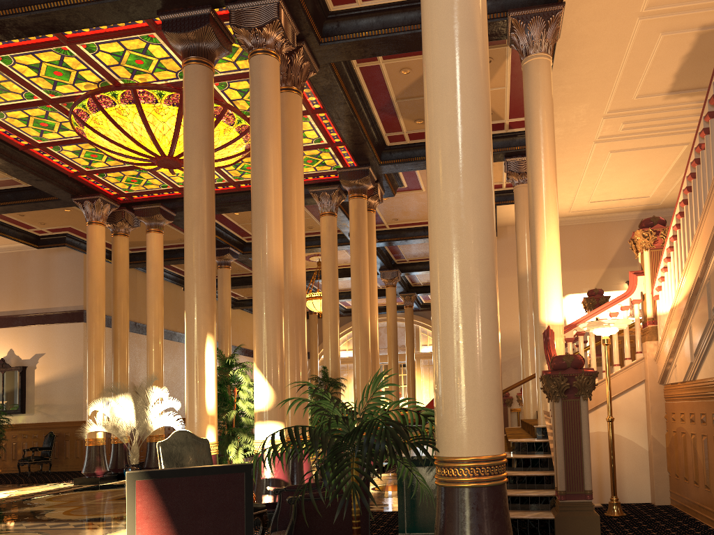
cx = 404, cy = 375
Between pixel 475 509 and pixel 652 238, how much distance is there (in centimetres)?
518

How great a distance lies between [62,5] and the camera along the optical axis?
6.85m

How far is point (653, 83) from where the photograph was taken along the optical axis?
9833 millimetres

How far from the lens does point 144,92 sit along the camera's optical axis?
29.4 ft

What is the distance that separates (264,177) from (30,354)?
13.2m

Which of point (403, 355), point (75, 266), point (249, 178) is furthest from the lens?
point (403, 355)

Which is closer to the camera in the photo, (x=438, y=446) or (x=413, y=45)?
(x=438, y=446)

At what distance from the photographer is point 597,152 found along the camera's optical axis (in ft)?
40.8

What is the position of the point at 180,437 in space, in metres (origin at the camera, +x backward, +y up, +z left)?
(-5.34, -0.55, 1.96)

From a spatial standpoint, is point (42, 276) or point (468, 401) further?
point (42, 276)

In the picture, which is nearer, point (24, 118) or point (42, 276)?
point (24, 118)

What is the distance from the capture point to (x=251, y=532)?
10.9 ft

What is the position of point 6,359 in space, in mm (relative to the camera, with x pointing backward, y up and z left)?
(-16724, 431, 10990)

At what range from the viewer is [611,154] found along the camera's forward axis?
494 inches

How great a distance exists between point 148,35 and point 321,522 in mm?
7161

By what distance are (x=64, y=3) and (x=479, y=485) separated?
24.6 ft

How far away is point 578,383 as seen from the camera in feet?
17.1

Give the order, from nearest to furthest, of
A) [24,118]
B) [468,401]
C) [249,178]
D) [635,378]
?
1. [468,401]
2. [635,378]
3. [24,118]
4. [249,178]

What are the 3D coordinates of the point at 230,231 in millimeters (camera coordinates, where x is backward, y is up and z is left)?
(-16091, 3820, 4680)

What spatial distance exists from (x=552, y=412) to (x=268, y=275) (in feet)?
11.4

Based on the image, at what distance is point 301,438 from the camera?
7.52 metres

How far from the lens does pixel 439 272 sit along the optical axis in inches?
120

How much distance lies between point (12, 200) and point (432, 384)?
18813mm
